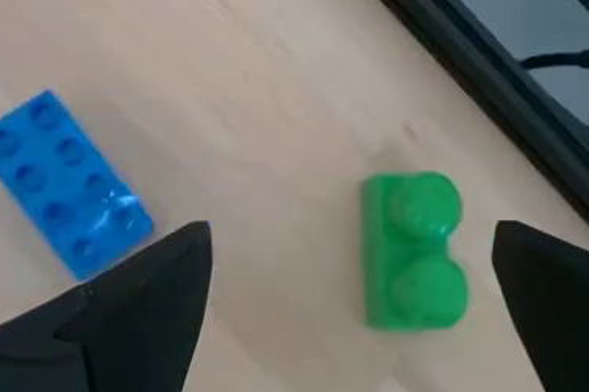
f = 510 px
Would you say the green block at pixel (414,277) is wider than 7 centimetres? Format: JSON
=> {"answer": false}
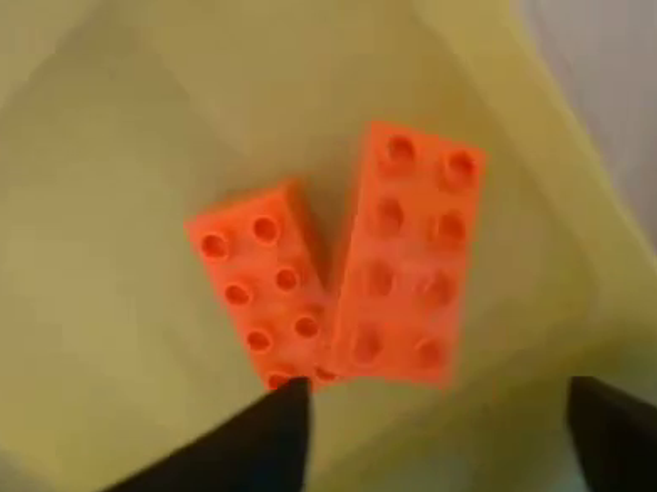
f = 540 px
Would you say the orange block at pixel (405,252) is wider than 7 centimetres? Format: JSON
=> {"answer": false}
